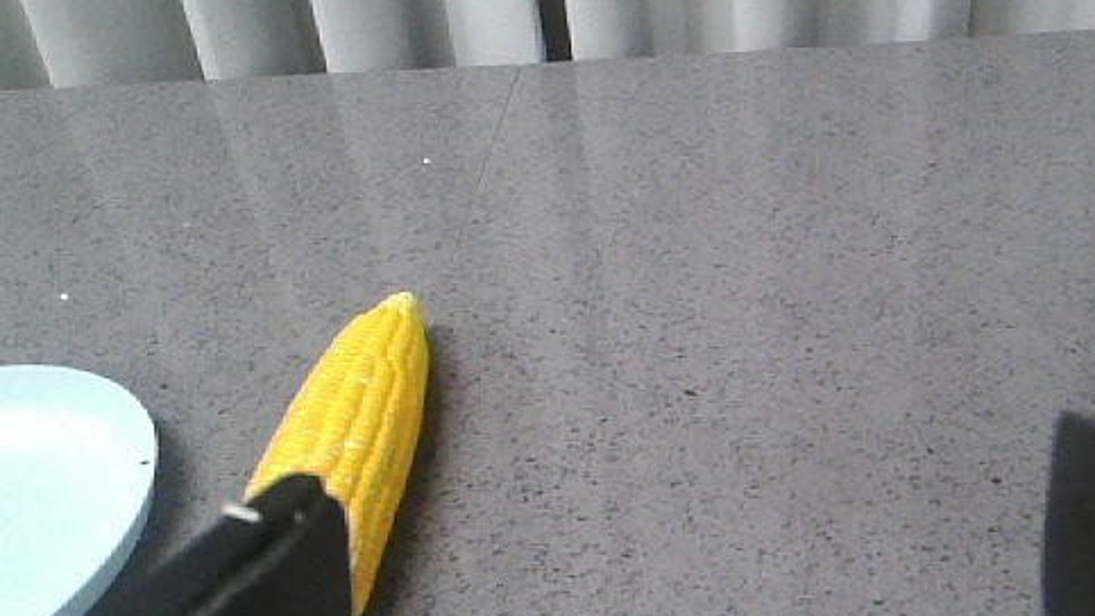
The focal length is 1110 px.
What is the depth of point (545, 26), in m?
0.79
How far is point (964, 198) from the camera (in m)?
0.59
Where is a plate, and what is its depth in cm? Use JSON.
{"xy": [57, 435], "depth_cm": 46.1}
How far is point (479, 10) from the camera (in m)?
0.77
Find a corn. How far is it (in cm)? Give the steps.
Location: (350, 429)
Endpoints: (281, 424), (408, 465)
Size in the image = sqrt((408 - 281)^2 + (465 - 424)^2) = 133 px
Actual size ≈ 4.6 cm
Depth = focal length * actual size / size in the image = 1110 * 4.6 / 133 = 38.4 cm
